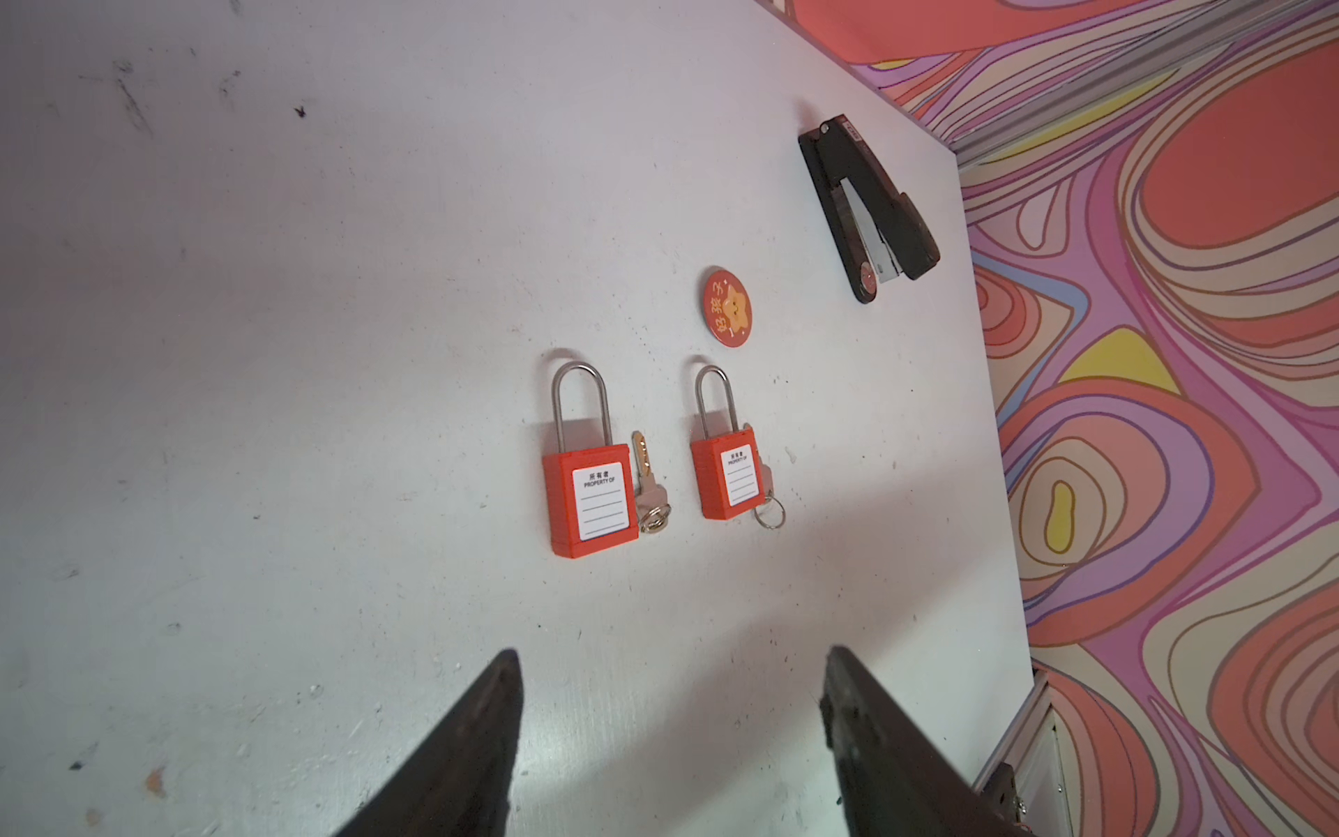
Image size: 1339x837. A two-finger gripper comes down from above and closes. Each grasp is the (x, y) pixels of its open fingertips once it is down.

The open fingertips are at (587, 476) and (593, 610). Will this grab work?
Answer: No

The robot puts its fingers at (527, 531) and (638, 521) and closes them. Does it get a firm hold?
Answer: Yes

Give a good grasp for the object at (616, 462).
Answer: [[614, 405], [617, 584]]

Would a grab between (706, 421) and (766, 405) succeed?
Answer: No

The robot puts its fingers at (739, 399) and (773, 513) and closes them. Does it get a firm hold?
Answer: No

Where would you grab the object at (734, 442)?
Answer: [[722, 405], [751, 528]]

